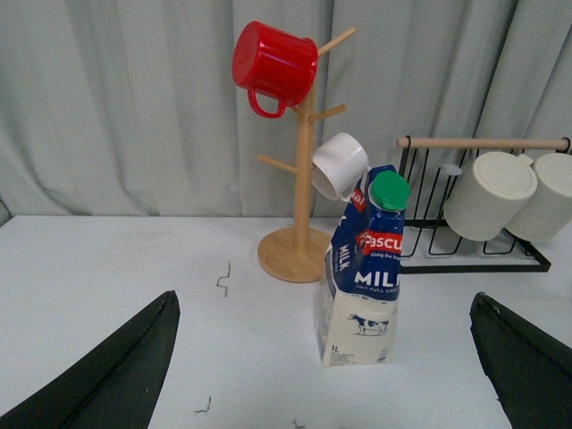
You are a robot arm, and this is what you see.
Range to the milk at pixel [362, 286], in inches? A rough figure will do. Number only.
12
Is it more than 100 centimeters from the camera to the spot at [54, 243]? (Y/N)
N.
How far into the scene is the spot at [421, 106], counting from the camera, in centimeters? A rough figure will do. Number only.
52
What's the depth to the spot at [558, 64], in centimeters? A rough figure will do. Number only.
48
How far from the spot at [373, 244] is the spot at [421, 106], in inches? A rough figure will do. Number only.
13
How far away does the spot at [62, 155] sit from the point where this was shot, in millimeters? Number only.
544
